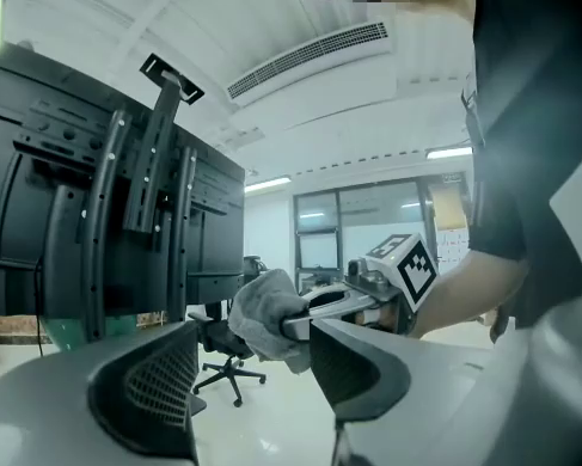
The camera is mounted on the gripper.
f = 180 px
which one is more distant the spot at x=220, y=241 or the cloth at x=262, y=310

spot at x=220, y=241

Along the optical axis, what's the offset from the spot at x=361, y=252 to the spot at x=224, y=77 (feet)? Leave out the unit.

-7.3

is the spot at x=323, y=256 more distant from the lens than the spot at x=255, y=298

Yep.

